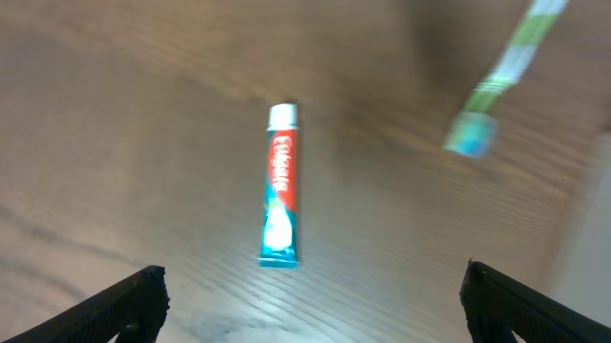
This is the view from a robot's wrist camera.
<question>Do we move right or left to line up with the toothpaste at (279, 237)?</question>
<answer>left</answer>
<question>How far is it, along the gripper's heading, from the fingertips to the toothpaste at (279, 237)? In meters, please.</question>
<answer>0.147 meters</answer>
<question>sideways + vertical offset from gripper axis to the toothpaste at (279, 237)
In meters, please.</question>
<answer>0.025 meters left; 0.098 meters down</answer>
